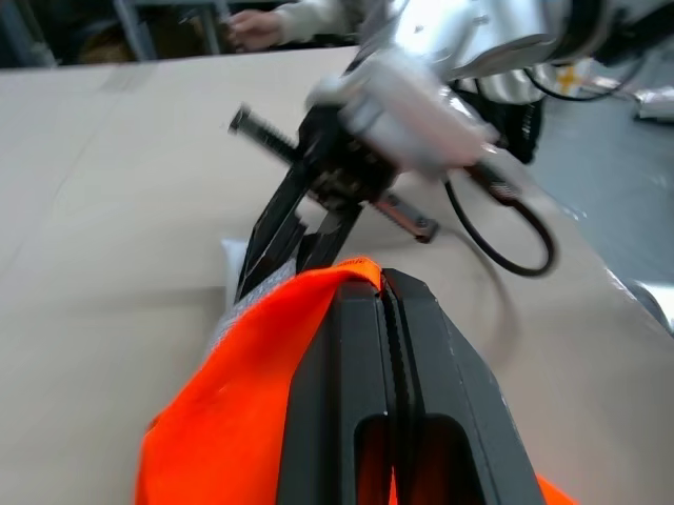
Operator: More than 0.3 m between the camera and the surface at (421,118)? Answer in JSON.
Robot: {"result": false}
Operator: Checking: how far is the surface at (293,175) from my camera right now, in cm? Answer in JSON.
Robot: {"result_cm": 19.6}
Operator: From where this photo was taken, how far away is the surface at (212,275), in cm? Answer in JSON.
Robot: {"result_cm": 25.4}
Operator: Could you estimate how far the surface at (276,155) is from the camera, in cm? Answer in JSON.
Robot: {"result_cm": 19.9}
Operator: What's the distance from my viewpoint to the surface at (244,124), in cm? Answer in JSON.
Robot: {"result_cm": 19.1}
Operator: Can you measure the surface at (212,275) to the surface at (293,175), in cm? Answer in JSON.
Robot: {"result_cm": 9.5}
